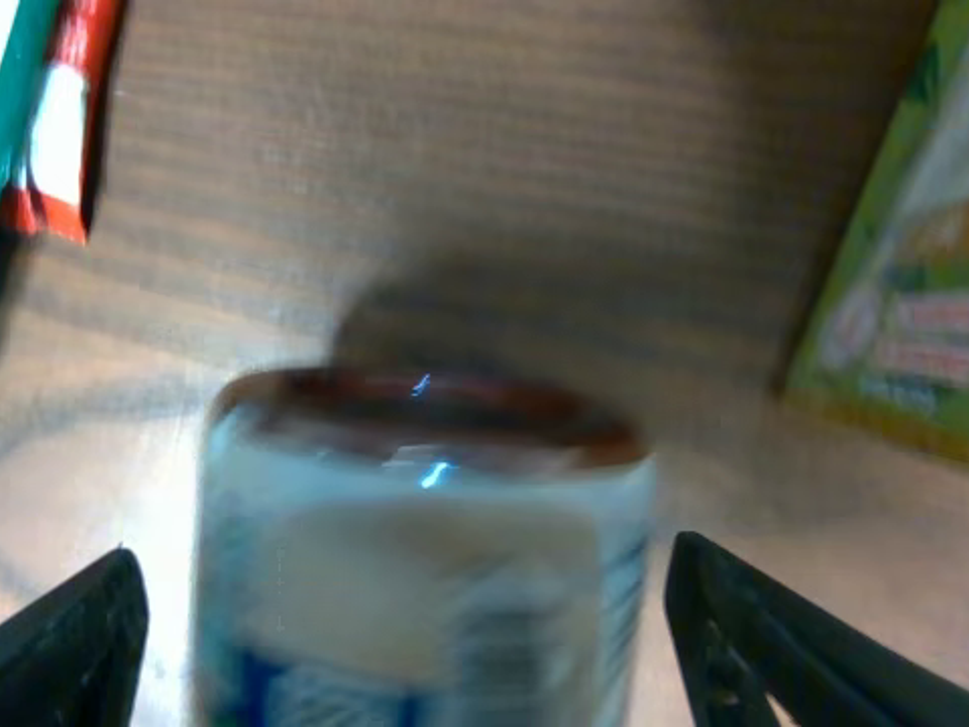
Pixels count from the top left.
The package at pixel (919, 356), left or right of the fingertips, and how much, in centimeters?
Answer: 7.1 centimeters to the right, more or less.
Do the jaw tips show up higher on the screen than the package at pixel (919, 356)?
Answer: No.
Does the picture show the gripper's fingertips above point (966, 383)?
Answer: No.
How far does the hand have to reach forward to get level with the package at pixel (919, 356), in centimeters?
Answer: Close to 0.8 centimeters.
